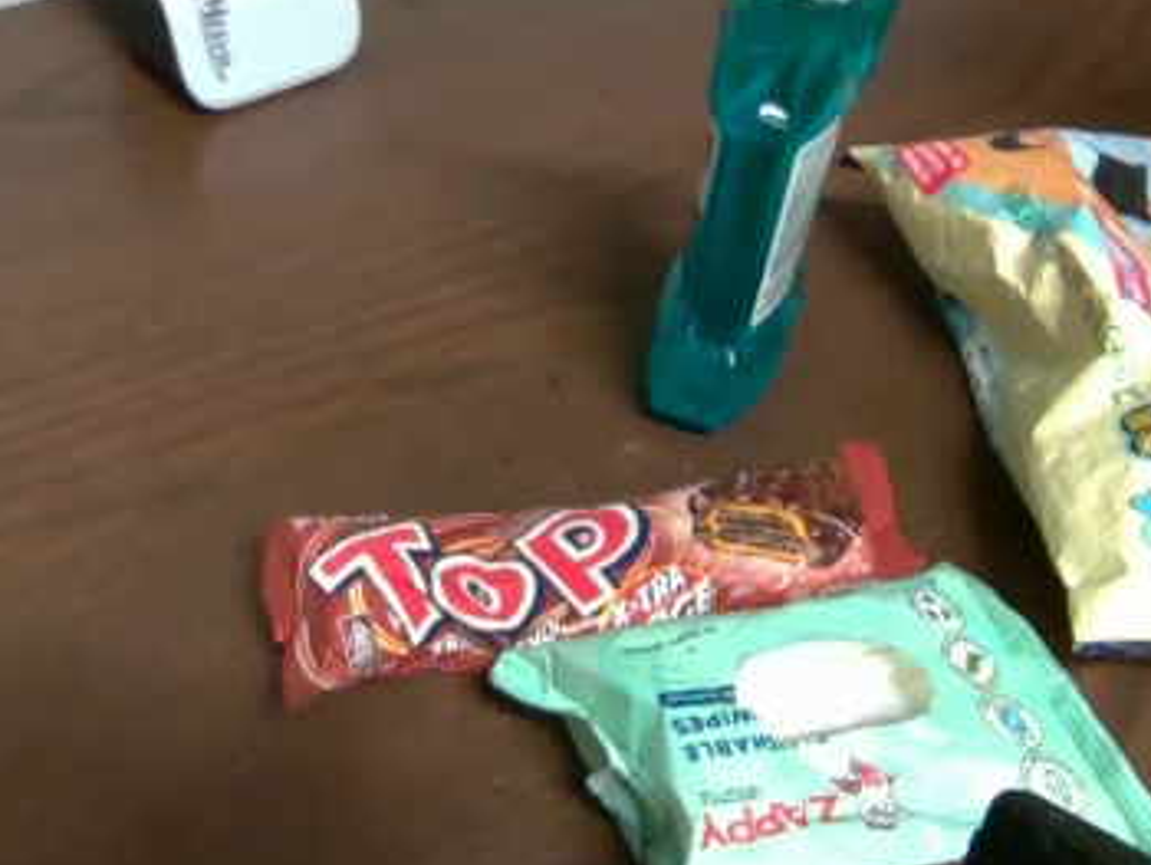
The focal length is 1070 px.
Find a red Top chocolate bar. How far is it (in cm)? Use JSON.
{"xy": [399, 596], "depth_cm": 25.8}
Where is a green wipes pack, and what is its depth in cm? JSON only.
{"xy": [804, 735], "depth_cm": 21.9}
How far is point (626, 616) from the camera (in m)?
0.261
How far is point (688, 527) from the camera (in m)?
0.275
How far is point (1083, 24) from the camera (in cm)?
52.3
